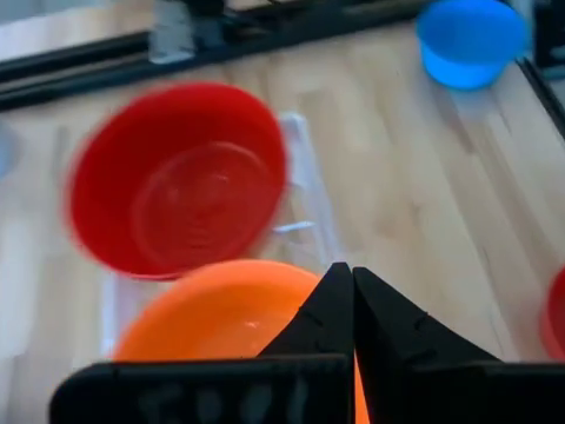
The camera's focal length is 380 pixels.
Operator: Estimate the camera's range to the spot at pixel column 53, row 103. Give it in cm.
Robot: The camera is 53.0 centimeters from the spot at pixel column 53, row 103.
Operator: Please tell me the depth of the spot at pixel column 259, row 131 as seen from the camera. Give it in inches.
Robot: I'd say 9.0 inches.
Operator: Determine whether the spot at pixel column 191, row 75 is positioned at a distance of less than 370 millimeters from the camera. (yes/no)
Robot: no
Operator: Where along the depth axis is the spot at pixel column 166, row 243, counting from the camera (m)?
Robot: I'd estimate 0.233 meters.
